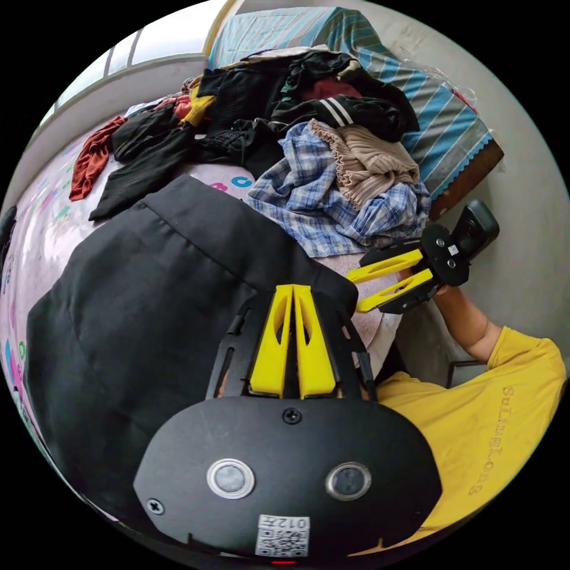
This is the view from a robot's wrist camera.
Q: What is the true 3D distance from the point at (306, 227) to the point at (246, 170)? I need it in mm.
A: 264 mm
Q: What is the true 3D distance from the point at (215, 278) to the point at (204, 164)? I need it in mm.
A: 413 mm
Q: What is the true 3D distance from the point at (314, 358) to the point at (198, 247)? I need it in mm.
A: 229 mm
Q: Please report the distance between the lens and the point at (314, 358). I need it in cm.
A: 7.3 cm
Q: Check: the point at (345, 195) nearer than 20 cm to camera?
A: No
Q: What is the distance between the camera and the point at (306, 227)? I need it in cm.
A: 37.4 cm
